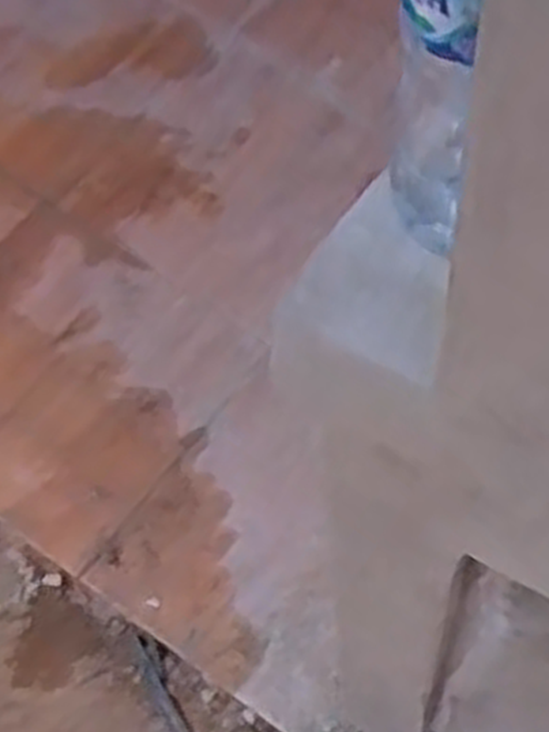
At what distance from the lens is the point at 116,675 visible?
1.24 meters

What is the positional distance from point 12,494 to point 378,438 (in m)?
0.89

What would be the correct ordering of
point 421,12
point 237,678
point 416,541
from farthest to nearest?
point 237,678
point 416,541
point 421,12

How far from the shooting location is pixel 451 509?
21.75 inches

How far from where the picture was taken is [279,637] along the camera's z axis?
1223 mm

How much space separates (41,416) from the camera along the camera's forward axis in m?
1.38

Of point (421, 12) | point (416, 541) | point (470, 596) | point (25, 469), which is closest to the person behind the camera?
point (421, 12)

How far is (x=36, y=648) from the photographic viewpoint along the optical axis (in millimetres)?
1276

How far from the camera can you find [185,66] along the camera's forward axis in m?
1.58

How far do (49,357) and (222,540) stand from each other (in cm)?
33.7

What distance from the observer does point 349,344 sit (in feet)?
1.63

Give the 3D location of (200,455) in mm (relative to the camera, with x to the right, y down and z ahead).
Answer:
(-88, 110, 1328)

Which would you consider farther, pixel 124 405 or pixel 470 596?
pixel 124 405

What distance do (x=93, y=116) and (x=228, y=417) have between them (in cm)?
49.3

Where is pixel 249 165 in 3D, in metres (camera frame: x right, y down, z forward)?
(-0.030, -0.260, 1.484)

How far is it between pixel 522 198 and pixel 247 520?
962mm

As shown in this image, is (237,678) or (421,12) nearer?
(421,12)

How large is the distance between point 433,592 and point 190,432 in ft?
2.31

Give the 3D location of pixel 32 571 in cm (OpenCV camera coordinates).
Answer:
(-28.7, 24.6, 130.8)

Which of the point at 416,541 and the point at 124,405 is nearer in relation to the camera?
the point at 416,541

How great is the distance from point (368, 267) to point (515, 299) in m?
0.12

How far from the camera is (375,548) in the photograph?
668 millimetres

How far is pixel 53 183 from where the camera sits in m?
1.53
